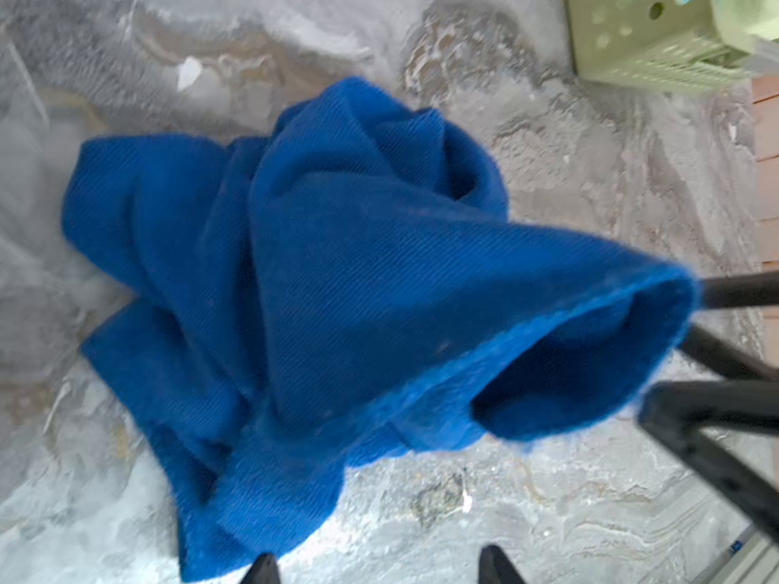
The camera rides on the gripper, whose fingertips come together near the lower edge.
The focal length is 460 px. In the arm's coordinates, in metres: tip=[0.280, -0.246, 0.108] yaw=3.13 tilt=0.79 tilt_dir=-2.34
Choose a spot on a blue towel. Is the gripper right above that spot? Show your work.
Blue towel: at (348, 323)
Spot straight below the gripper: (272, 504)
Offset right in the image ≈ 0.004 m
Offset up in the image ≈ 0.049 m
Image right, in the arm's axes = (cos(yaw), sin(yaw)) = (cos(3.13), sin(3.13)) = (-1.000, 0.012)
Image up, in the arm's axes = (-sin(yaw), cos(yaw)) = (-0.012, -1.000)
Move = offset right × image right + offset up × image up = 0.004 × (-1.000, 0.012) + 0.049 × (-0.012, -1.000) = (-0.005, -0.049) m
New position = tip + move = (0.280, -0.246) + (-0.005, -0.049) = (0.275, -0.295) m
Length of the move = √((-0.005)² + (-0.049)²) = 0.049 m
Lined up (within 0.02 m)? 0.049 ≥ 0.02, so no
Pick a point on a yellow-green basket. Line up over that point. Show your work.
Yellow-green basket: at (648, 31)
Spot straight below the gripper: (272, 504)
Offset right in the image ≈ 0.222 m
Offset up in the image ≈ 0.217 m
Image right, in the arm's axes = (cos(yaw), sin(yaw)) = (cos(3.13), sin(3.13)) = (-1.000, 0.012)
Image up, in the arm's axes = (-sin(yaw), cos(yaw)) = (-0.012, -1.000)
Move = offset right × image right + offset up × image up = 0.222 × (-1.000, 0.012) + 0.217 × (-0.012, -1.000) = (-0.225, -0.214) m
New position = tip + move = (0.280, -0.246) + (-0.225, -0.214) = (0.055, -0.460) m
Length of the move = √((-0.225)² + (-0.214)²) = 0.311 m
Lined up before the move (within 0.02 m)? 0.311 ≥ 0.02, so no
